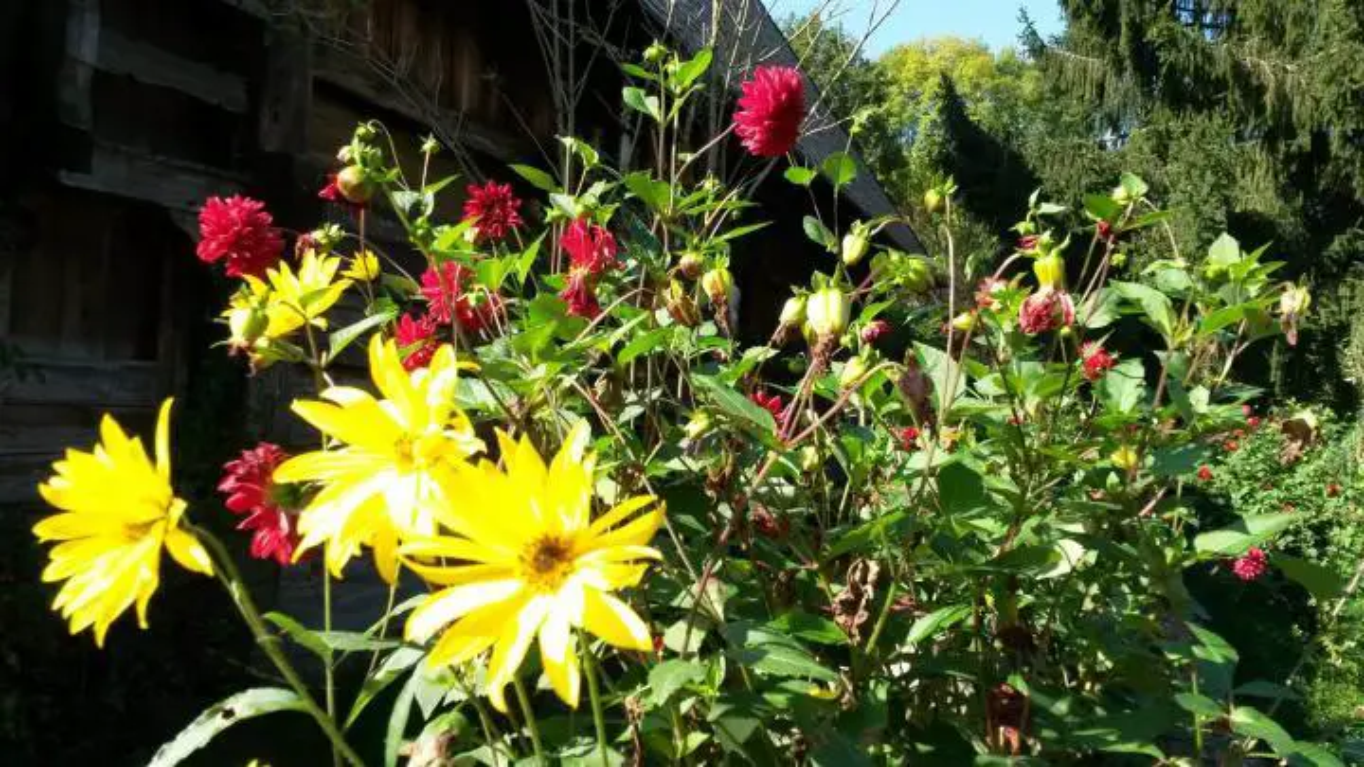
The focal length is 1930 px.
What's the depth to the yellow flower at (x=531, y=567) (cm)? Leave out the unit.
74
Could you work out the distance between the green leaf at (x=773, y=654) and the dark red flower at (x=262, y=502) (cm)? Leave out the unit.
24
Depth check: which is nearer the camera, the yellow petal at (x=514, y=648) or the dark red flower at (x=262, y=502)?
yellow petal
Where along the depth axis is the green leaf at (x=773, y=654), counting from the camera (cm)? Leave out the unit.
87
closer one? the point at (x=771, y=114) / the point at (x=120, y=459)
point at (x=120, y=459)
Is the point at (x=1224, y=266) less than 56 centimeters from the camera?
no
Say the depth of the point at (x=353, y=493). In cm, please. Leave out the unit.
77
